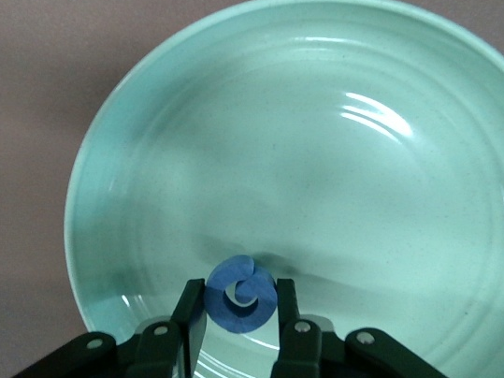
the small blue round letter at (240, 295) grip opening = 31 mm
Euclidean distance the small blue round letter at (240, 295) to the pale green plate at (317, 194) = 53 mm
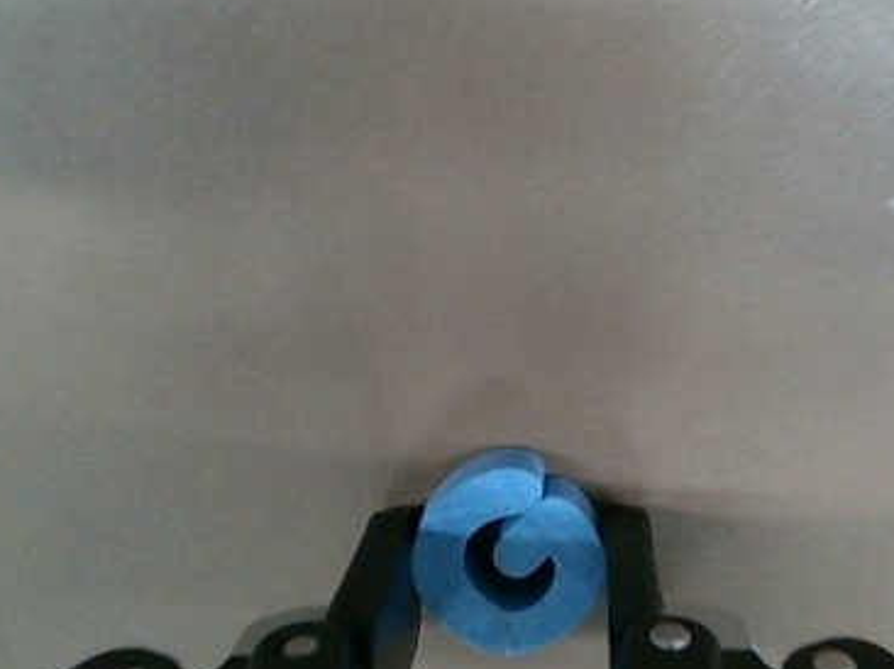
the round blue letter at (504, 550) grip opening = 31 mm
